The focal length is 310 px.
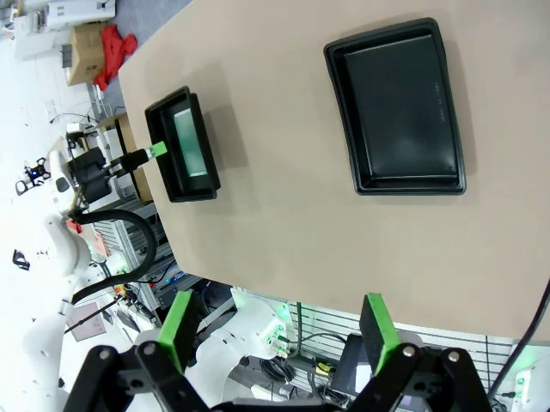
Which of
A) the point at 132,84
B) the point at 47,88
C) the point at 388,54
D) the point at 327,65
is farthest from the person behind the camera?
the point at 47,88

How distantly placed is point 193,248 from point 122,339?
2.631m

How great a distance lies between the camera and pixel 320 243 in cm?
48.5

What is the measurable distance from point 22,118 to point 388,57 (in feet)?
11.073

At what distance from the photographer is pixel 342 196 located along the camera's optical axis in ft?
1.399

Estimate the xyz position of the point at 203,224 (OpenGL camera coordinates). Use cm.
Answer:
(-16.1, -2.2, -68.0)

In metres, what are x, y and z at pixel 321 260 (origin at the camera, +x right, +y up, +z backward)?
(0.078, -0.075, -0.498)

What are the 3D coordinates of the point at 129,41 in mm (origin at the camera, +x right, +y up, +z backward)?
(-1165, 1390, -1997)

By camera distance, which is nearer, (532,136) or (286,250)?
(532,136)

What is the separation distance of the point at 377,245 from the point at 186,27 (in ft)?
1.647

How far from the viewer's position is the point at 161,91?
59.6 centimetres

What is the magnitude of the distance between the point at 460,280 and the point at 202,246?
0.561m

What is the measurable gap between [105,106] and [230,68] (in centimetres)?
292.1

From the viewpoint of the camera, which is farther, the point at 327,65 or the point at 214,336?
the point at 214,336

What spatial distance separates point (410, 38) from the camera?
0.907 feet

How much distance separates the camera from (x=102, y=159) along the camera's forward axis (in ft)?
1.578

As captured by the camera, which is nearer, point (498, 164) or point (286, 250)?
point (498, 164)

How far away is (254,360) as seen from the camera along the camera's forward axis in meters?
1.073

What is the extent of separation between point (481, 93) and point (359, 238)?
26.1cm

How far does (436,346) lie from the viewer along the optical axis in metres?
0.570

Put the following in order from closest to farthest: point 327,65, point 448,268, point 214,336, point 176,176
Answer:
point 327,65 → point 448,268 → point 176,176 → point 214,336

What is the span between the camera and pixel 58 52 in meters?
2.394

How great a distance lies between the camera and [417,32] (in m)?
0.258
